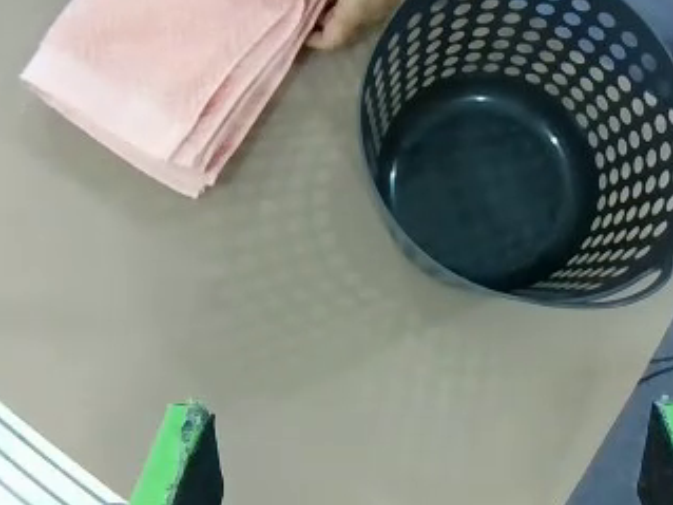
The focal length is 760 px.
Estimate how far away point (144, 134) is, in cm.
62.2
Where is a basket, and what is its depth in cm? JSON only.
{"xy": [530, 115], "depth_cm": 71.3}
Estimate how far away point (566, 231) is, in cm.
69.9
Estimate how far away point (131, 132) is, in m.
0.622
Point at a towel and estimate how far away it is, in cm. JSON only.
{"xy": [163, 60], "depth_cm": 63.8}
